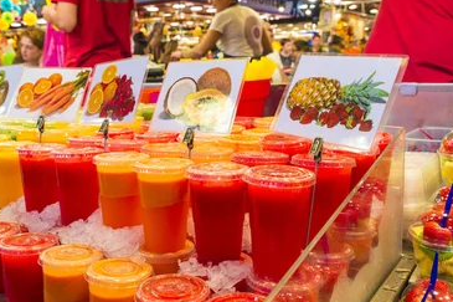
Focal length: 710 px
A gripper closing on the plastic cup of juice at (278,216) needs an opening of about 3.1 inches.
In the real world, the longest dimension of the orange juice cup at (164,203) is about 5.4 inches.
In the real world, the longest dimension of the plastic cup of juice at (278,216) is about 6.1 inches.
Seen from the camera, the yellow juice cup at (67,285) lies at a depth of 37.9 inches.
